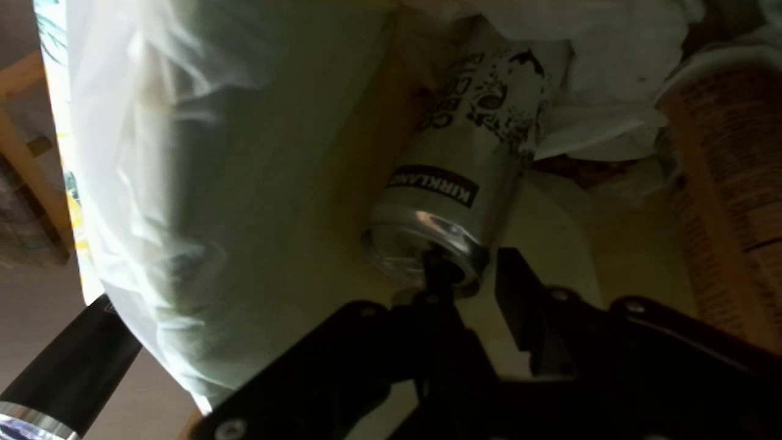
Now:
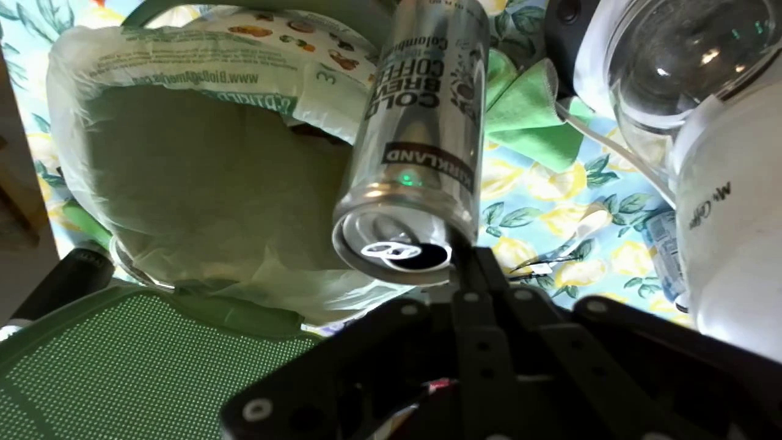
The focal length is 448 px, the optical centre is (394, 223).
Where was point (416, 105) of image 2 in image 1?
moved
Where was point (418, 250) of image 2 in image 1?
moved
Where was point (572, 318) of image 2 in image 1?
on the gripper
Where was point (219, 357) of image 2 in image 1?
out of view
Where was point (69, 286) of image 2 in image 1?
[87, 355]
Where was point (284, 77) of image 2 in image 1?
out of view
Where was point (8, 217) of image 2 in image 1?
[38, 230]
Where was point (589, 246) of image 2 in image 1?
out of view
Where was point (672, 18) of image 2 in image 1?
out of view
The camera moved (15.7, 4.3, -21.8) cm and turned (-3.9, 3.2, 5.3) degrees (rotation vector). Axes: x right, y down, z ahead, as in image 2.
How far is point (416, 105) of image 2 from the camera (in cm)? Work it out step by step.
Same point in image 1: it moved, so can't triangulate
Depth ≈ 17.4 cm
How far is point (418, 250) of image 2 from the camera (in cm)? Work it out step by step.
Same point in image 1: it moved, so can't triangulate
Depth ≈ 17.0 cm
